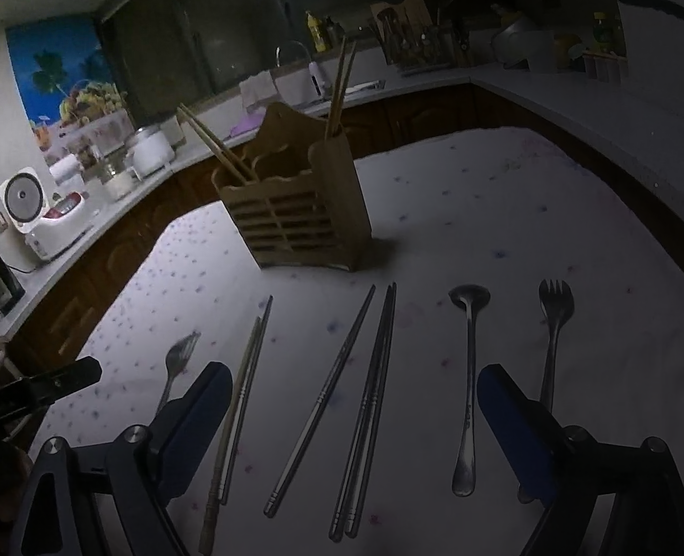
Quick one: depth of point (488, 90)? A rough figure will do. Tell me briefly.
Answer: I'd estimate 83 cm.
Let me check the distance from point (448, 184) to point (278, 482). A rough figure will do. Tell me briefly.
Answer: Approximately 41 cm.
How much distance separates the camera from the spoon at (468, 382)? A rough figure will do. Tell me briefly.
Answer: Looks like 20 cm.
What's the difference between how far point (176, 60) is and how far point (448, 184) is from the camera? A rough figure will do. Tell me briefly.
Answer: Around 124 cm, I think.
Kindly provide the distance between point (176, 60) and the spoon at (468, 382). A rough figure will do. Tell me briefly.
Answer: Best guess: 246 cm.
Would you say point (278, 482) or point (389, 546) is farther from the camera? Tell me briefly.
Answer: Point (278, 482) is the farther one.
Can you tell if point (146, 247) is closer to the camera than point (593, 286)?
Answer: No.
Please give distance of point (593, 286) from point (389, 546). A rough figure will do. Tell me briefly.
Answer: About 25 cm.
